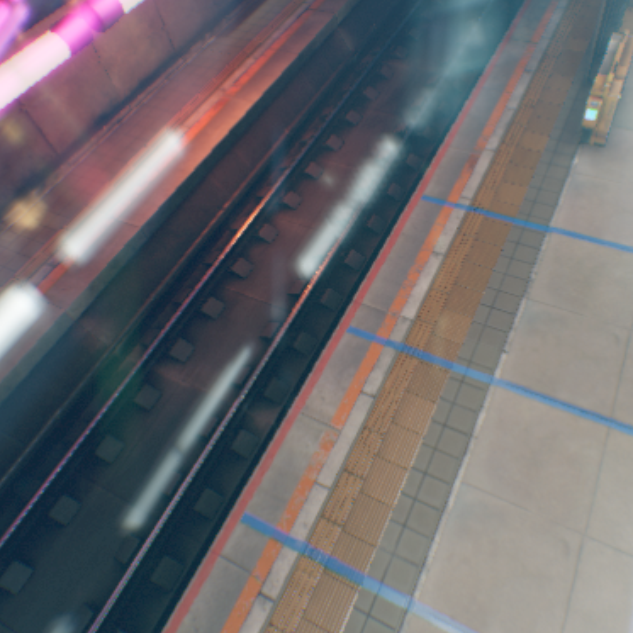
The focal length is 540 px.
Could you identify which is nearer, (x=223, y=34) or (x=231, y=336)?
(x=231, y=336)

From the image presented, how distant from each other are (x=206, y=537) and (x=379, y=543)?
9.70ft

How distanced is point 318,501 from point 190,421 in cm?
323

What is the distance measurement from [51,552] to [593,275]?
9.24 metres

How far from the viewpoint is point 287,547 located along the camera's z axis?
700 centimetres

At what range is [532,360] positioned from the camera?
761 cm

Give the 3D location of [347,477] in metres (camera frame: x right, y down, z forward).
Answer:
(0.44, 2.07, 7.28)

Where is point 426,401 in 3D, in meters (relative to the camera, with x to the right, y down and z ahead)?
(1.58, 1.16, 7.63)

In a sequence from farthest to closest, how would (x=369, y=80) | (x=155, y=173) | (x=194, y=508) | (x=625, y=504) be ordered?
(x=369, y=80) > (x=155, y=173) > (x=194, y=508) > (x=625, y=504)

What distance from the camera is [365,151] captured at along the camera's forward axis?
12465 mm

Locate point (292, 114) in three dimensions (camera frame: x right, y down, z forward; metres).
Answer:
(-0.54, -5.05, 13.22)

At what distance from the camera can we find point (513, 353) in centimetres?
772

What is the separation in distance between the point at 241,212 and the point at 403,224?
4360 millimetres

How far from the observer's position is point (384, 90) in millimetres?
13623

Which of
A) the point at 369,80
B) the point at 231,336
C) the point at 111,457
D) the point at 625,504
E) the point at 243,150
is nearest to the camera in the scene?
the point at 625,504

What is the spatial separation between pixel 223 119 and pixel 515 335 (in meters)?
8.01

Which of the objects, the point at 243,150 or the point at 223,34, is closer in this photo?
the point at 243,150

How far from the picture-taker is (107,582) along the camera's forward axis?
8.46 metres

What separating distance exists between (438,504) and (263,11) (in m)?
13.4

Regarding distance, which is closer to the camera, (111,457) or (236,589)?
(236,589)

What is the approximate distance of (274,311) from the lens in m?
10.5

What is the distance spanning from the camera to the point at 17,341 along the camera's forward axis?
31.4 ft

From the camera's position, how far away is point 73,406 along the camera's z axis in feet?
33.5
